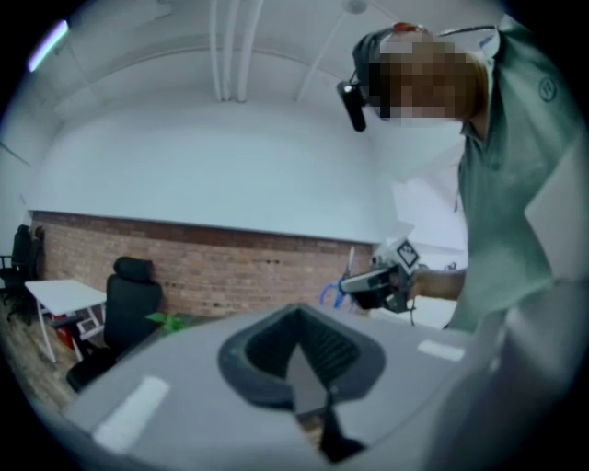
Query: Estimate how far from the lens point column 306, row 195 is. Report lengths in cm.
Result: approximately 108.8 cm
Query: how about point column 376, row 214, is it farther than 57 cm from the camera
Result: yes
Query: How far are point column 355, row 219 and point column 316, row 211 from each other? Report lengths in cm.
Result: approximately 41.7 cm
Query: Compute the depth of point column 355, row 219 in camera coordinates. Report lengths in cm.
Result: approximately 122.1 cm
Query: distance from camera to point column 269, row 211? Report lengths in cm.
Result: approximately 97.2 cm
Query: Is point column 329, row 127 in front of point column 316, row 211, as seen from the camera?
Result: no
Query: Point column 306, row 195 and point column 269, row 211: distance? Report lengths in cm.
Result: approximately 33.8 cm
